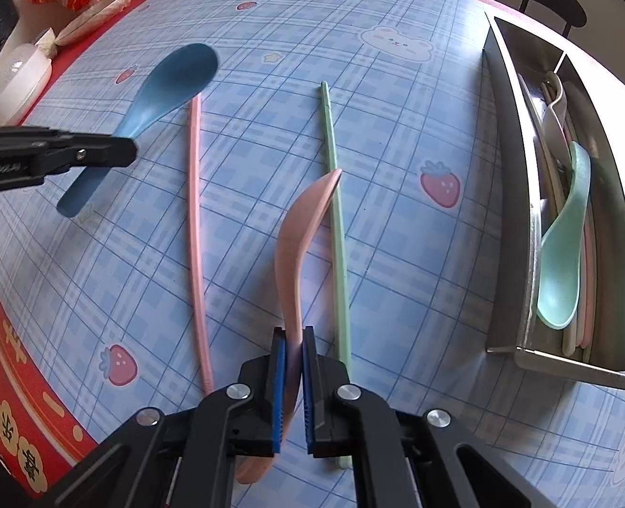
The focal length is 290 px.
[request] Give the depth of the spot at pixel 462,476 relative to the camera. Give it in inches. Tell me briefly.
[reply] The depth of the spot at pixel 462,476 is 1.7 in.
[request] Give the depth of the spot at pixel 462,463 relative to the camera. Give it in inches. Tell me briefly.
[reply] The depth of the spot at pixel 462,463 is 2.0 in.
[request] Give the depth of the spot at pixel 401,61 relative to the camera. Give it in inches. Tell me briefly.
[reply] The depth of the spot at pixel 401,61 is 7.4 in.
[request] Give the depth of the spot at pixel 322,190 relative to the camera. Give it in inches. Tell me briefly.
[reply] The depth of the spot at pixel 322,190 is 4.4 in.
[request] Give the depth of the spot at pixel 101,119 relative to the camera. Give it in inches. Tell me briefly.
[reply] The depth of the spot at pixel 101,119 is 8.0 in.
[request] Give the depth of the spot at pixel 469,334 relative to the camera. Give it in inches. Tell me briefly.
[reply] The depth of the spot at pixel 469,334 is 4.9 in.
